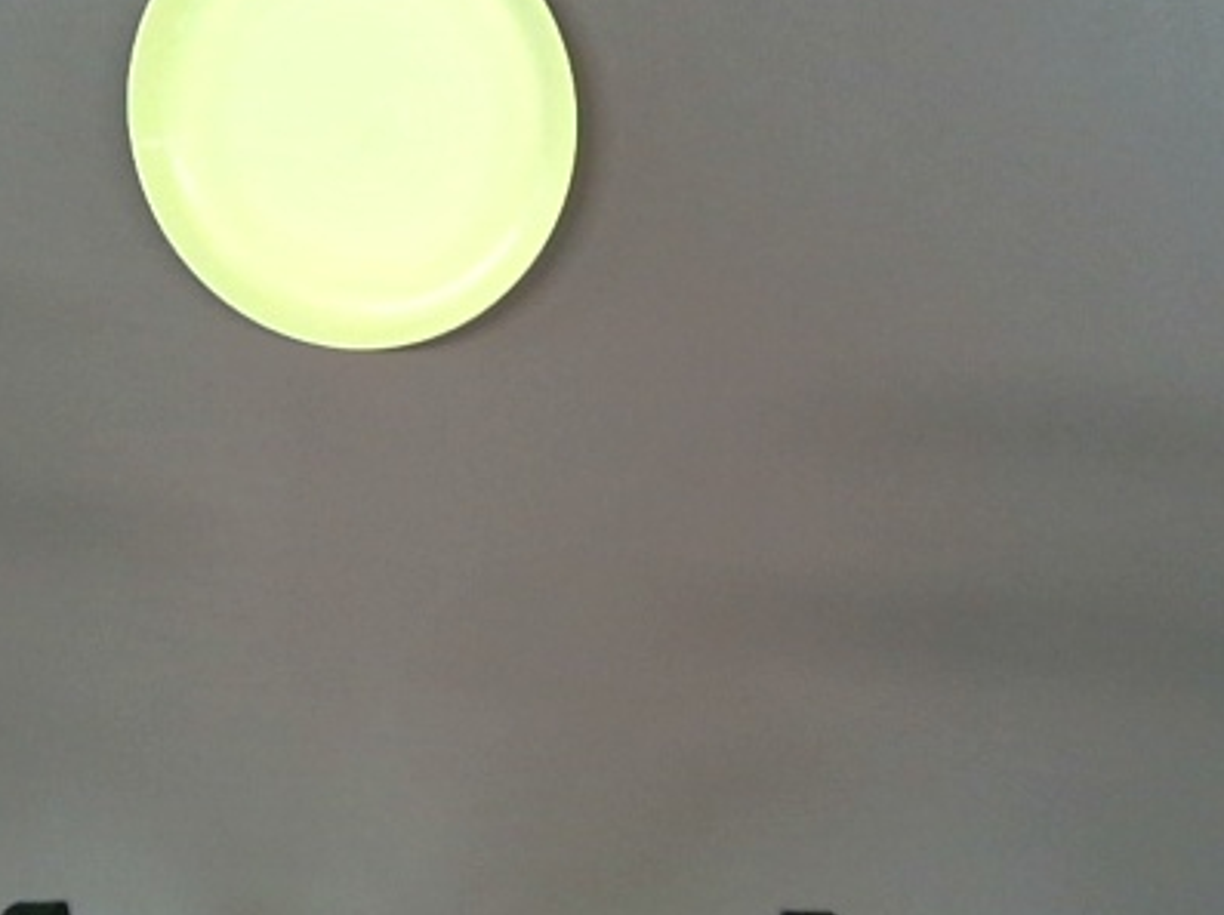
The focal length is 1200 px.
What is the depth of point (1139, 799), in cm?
58.7
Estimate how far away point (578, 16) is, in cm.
48.2
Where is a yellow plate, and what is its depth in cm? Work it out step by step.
Location: (346, 87)
Edges: (127, 112), (575, 112)
Apparent span = 575 − 127 = 448 px
Real span ≈ 18.5 cm
Distance from the camera = focal length × real span ÷ apparent span = 1200 × 18.5 ÷ 448 = 49.6 cm
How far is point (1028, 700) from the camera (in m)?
0.572
